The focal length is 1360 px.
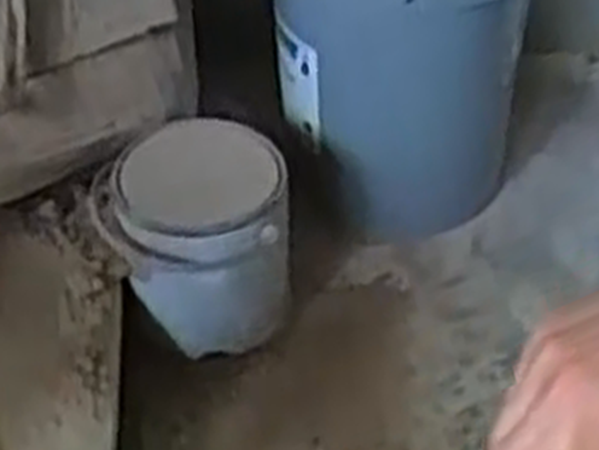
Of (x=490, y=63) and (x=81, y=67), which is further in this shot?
(x=490, y=63)

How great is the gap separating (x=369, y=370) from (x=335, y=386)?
0.04m

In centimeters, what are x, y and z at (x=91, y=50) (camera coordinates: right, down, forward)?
(-21.3, -17.9, 140.6)

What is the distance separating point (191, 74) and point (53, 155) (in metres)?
0.19

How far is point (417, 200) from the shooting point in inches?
63.00

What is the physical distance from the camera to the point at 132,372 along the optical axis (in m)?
1.37

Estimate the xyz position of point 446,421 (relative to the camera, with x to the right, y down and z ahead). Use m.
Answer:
(0.151, 0.202, 1.393)

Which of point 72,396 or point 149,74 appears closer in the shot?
point 72,396

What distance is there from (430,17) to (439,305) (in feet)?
1.08

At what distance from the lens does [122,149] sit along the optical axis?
1.46m

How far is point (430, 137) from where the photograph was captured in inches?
61.16

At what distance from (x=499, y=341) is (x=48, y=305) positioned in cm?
48.9

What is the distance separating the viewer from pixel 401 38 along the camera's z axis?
1443 mm

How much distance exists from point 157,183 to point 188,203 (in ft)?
0.13

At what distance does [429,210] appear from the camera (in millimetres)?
1607

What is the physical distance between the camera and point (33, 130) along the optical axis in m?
1.36

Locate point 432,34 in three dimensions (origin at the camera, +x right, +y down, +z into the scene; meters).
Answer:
(0.143, -0.204, 1.450)

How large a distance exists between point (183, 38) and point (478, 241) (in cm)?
44.4

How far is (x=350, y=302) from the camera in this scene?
5.043 ft

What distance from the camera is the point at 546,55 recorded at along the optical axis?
6.409 ft

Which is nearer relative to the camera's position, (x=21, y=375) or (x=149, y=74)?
(x=21, y=375)
